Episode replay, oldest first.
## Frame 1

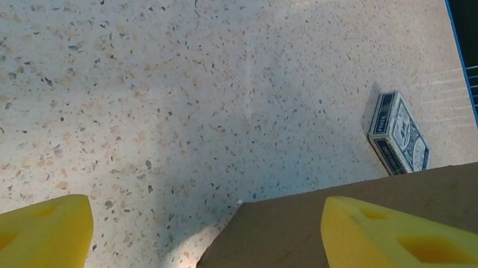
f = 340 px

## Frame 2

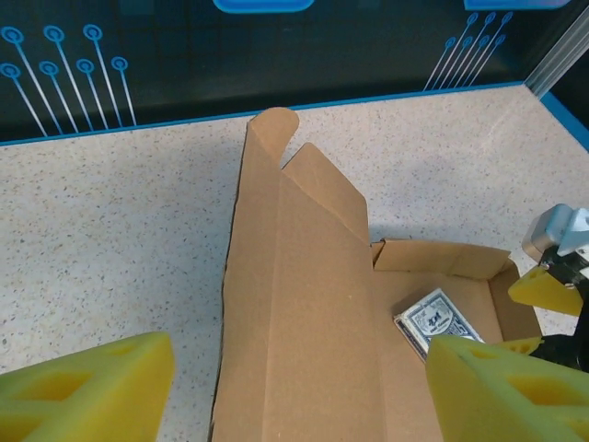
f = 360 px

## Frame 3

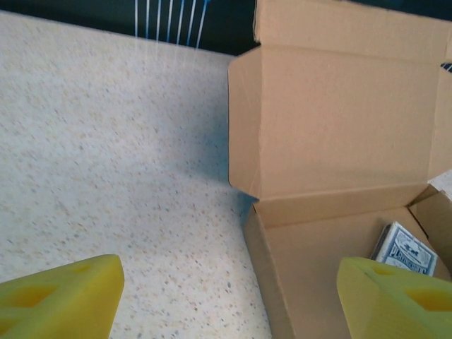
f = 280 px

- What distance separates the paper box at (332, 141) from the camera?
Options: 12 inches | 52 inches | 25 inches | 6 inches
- 12 inches
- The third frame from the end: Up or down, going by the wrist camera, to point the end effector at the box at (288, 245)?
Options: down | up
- down
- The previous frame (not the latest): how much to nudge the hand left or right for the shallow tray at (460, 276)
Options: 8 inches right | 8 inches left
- 8 inches right
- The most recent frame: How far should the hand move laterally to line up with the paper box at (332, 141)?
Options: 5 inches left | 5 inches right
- 5 inches right
